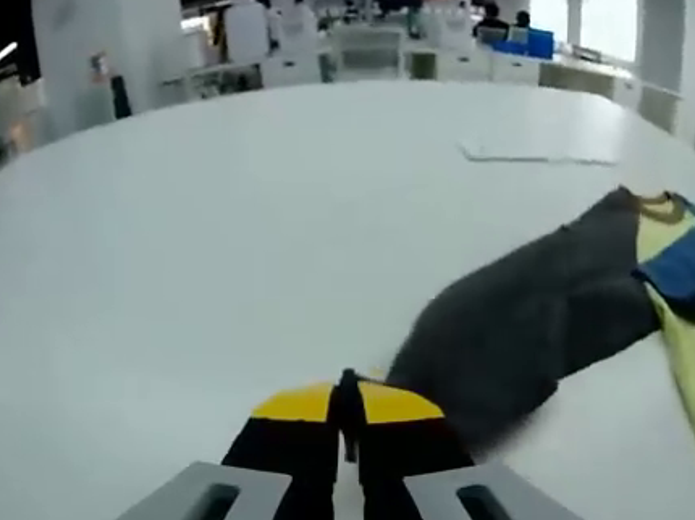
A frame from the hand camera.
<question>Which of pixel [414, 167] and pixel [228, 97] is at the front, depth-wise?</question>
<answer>Closer: pixel [414, 167]</answer>
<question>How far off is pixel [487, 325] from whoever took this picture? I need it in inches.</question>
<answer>Depth: 7.9 inches.</answer>
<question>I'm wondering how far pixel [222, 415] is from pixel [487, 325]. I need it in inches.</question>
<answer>approx 6.7 inches</answer>
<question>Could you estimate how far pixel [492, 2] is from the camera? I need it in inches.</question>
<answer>About 147.5 inches from the camera.</answer>
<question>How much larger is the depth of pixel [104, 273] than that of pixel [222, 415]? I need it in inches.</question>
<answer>by 4.3 inches</answer>
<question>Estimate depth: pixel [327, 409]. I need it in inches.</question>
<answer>3.6 inches.</answer>
